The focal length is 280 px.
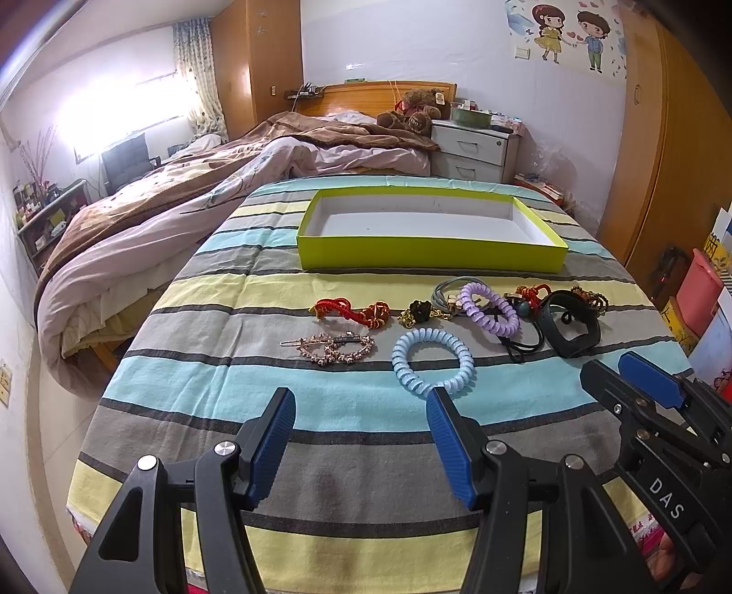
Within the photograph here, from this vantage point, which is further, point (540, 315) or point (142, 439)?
point (540, 315)

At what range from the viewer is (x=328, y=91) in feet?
5.580

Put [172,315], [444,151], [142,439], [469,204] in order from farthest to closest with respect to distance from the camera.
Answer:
[444,151], [469,204], [172,315], [142,439]

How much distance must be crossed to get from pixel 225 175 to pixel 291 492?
3.382 ft

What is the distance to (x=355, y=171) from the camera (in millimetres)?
977

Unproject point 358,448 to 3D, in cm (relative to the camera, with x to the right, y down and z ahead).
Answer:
(-0.2, 6.8, 13.7)

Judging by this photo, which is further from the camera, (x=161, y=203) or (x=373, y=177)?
(x=161, y=203)

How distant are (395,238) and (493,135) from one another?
1.219m

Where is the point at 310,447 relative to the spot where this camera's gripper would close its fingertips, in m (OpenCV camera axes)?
(-0.028, 0.033, 0.007)

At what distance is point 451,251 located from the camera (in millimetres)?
240

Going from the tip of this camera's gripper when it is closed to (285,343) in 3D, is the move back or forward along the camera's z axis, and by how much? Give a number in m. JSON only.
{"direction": "forward", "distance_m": 0.062}

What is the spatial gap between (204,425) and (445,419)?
13.7 centimetres

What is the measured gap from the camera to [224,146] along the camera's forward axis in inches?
64.72

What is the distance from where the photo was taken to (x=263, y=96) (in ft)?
5.559

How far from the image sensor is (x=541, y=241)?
0.282m

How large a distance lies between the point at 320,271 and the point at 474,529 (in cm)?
23.1

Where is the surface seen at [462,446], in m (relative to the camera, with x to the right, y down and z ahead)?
(0.031, 0.039, 0.077)

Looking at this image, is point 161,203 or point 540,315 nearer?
point 540,315

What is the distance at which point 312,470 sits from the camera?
0.419ft

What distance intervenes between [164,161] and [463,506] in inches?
115.54

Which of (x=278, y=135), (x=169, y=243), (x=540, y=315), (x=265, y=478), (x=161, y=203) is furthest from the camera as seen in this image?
(x=278, y=135)

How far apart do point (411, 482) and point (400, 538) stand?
3.0cm

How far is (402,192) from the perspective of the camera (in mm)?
346

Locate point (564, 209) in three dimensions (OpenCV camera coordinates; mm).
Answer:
(1137, -621, 1196)

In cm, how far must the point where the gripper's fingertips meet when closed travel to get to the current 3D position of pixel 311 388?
4.7

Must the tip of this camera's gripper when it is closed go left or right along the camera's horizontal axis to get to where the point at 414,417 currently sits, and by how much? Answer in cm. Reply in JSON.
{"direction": "right", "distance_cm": 2.9}

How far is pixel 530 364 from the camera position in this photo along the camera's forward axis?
172 mm
